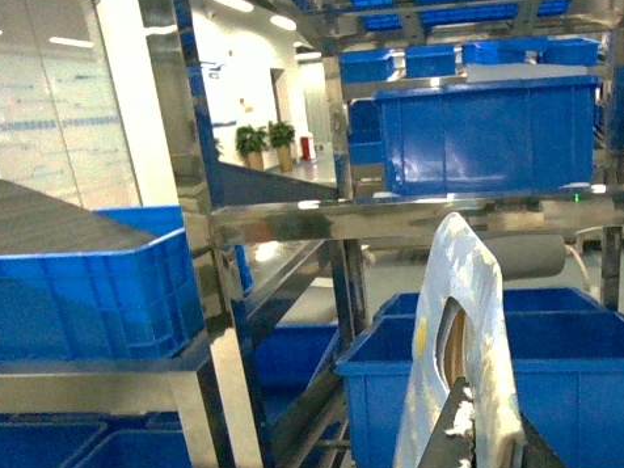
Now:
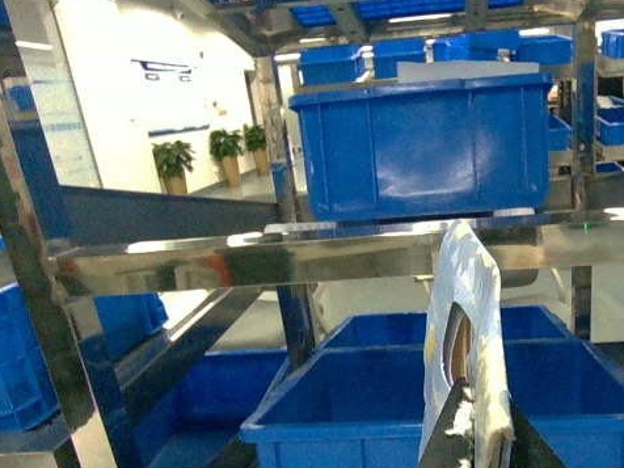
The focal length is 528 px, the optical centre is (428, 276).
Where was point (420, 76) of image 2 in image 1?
[485, 76]
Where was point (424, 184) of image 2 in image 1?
[486, 170]
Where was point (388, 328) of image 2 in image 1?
hidden
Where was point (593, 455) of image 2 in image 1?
out of view
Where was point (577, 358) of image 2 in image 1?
[609, 326]
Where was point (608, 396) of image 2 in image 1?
out of view
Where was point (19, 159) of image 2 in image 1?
[198, 135]
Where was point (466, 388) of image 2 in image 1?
on the gripper
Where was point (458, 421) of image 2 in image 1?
on the gripper
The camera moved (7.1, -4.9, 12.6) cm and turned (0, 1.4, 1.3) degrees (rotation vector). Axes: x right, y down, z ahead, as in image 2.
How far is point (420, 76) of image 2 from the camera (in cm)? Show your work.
Same point in image 1: (485, 76)
Lens distortion: small
Without the rotation = (485, 76) rotated by (0, -1.4, -1.3) degrees = (467, 75)
Shift in x = 467 - 420 = 47 px
Pixels from centre = 467 - 428 = 39 px
Depth = (focal length * move right - pixels from centre * move ahead) / shift = (528 * 7.1 - 39 * 12.6) / 47 = (3748.8 - 491.4) / 47 = 3257.4 / 47 = 69.3 cm
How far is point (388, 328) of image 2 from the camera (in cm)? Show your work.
Same point in image 1: hidden, so can't triangulate
Depth ~ 124.1 cm
